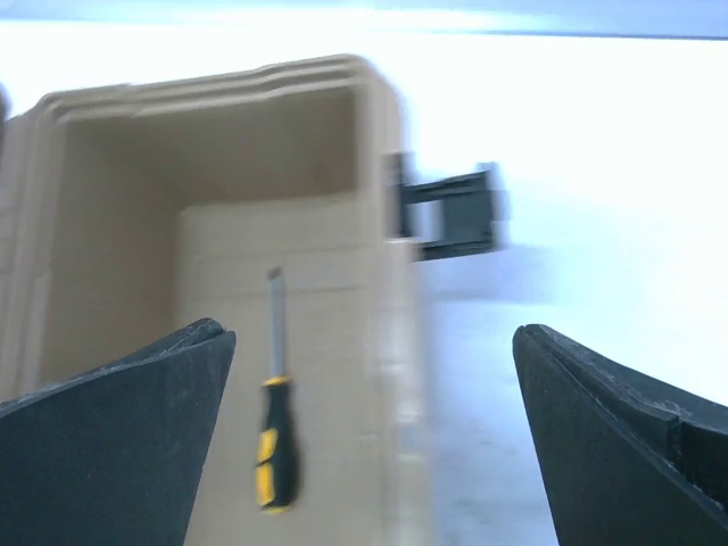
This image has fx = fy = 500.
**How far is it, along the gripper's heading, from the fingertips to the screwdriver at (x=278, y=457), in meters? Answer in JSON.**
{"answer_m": 0.057}

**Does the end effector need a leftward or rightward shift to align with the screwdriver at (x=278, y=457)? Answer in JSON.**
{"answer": "left"}

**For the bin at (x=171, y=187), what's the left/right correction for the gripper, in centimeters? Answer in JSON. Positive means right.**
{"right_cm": -17.3}

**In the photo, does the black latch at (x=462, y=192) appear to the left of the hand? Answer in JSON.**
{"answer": false}

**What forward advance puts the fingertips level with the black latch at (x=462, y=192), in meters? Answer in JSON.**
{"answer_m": 0.150}

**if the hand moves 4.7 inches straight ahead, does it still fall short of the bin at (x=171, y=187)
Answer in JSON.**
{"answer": true}

